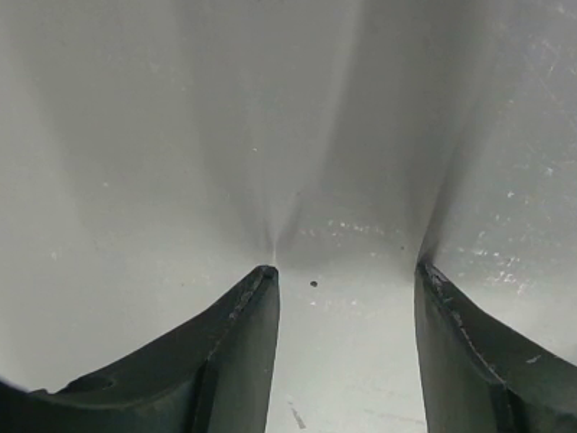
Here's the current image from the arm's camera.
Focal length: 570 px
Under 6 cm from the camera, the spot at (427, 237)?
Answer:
No.
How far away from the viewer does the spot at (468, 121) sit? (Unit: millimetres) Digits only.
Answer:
113
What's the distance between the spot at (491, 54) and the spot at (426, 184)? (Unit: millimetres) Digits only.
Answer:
35
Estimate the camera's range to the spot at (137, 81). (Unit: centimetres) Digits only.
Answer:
12.4
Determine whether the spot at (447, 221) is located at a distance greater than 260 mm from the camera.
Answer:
No.
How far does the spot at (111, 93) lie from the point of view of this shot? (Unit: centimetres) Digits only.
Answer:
12.8
